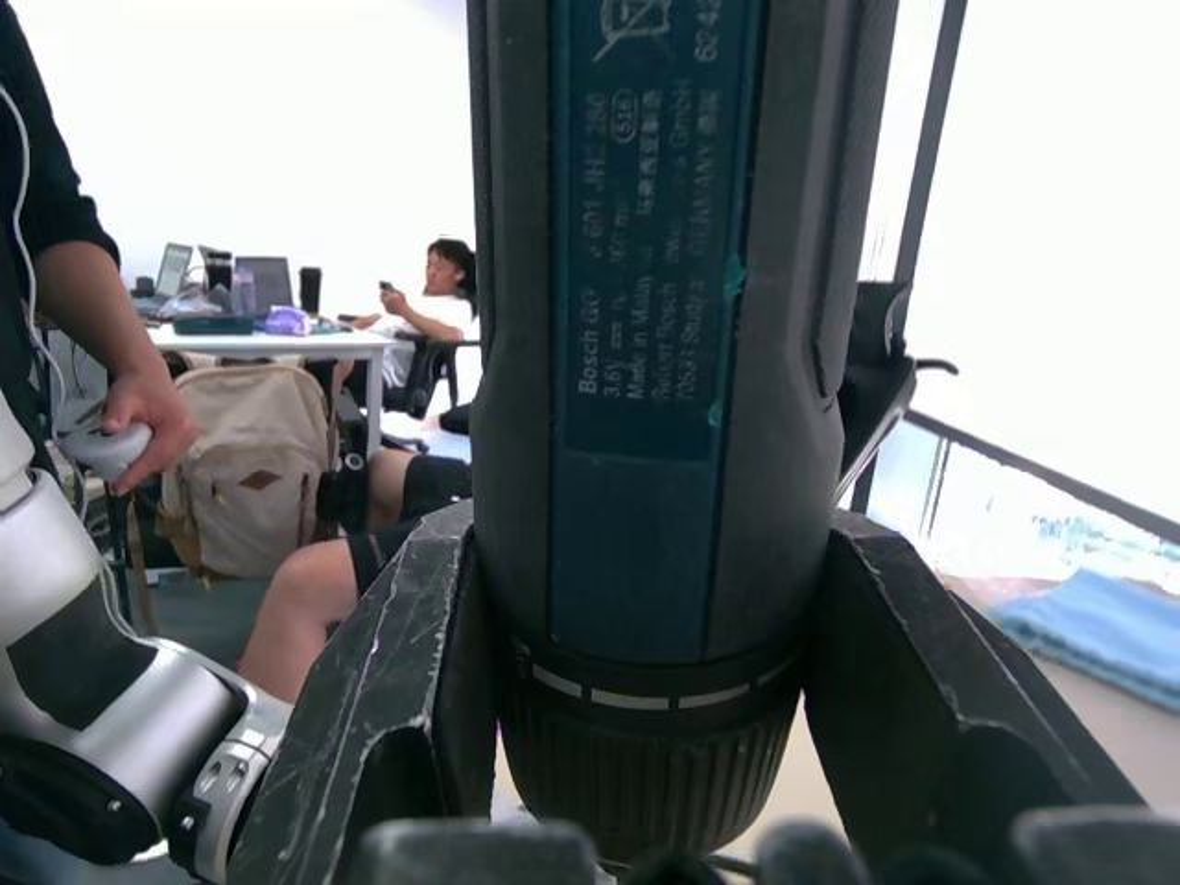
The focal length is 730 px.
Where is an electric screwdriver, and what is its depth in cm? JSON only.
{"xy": [673, 207], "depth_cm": 5.8}
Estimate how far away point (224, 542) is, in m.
1.28
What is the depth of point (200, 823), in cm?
26.1
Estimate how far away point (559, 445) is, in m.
0.07
